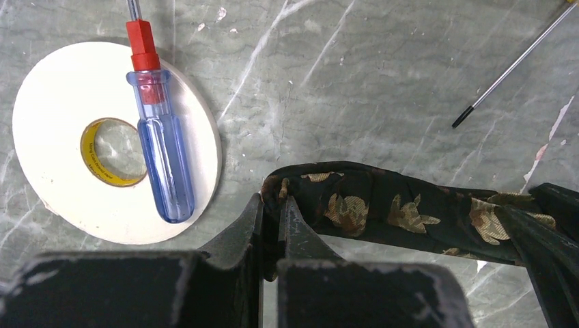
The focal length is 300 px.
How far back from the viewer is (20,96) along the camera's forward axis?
0.530ft

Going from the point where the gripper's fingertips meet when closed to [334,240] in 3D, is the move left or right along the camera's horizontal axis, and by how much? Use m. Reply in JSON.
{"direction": "right", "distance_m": 0.035}

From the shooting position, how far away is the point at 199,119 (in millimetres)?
162

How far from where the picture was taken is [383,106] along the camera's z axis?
0.536ft

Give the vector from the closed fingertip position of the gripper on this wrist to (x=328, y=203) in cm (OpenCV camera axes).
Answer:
(2.7, 0.2, 0.5)

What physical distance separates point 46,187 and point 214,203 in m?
0.102

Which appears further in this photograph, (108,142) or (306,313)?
(108,142)

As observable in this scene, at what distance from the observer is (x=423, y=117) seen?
16.4 cm

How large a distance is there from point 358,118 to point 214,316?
0.141 m

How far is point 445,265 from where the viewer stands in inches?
7.52

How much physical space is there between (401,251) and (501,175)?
7.5 cm

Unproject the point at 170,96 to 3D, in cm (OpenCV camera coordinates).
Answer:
(-6.1, -3.6, 15.1)

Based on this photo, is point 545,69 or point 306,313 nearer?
point 306,313

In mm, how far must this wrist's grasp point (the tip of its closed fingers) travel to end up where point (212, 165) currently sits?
46

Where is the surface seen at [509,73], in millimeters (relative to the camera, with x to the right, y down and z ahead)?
(113, -47, 150)

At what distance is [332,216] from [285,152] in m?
0.047

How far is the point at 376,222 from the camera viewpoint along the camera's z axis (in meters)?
0.172

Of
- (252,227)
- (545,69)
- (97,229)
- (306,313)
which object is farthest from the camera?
(97,229)

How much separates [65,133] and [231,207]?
4.10 inches

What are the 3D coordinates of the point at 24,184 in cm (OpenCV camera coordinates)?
(-17.3, 1.2, 19.0)

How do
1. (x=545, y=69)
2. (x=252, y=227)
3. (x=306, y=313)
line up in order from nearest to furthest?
(x=306, y=313)
(x=252, y=227)
(x=545, y=69)

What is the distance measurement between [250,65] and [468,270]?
188 mm

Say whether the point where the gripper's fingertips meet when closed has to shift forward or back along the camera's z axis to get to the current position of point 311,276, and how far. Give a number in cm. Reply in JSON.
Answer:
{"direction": "back", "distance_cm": 11.7}

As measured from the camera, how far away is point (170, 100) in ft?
0.495

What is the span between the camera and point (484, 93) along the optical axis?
155mm

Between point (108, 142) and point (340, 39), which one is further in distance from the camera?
point (108, 142)

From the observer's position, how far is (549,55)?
151 millimetres
